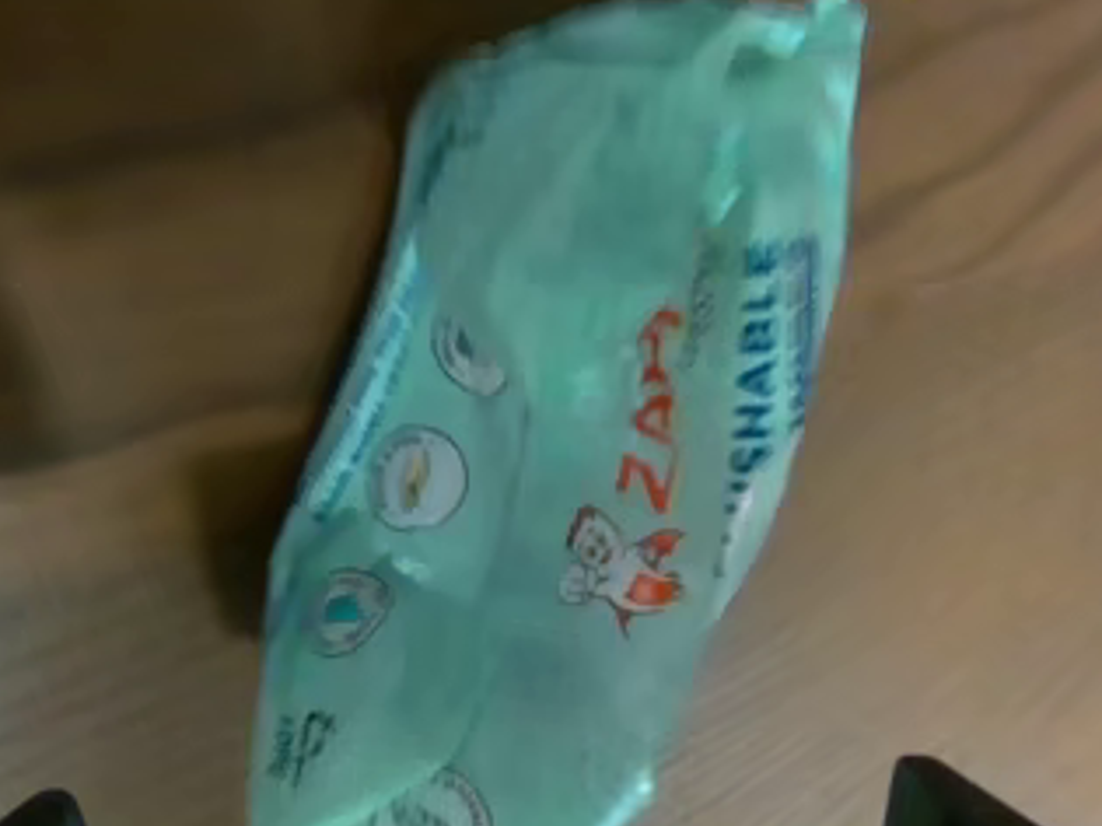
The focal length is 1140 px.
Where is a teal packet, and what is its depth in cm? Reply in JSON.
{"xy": [544, 484], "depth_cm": 12.9}
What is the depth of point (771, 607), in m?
0.227
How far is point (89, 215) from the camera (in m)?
0.113
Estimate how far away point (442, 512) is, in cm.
13.2
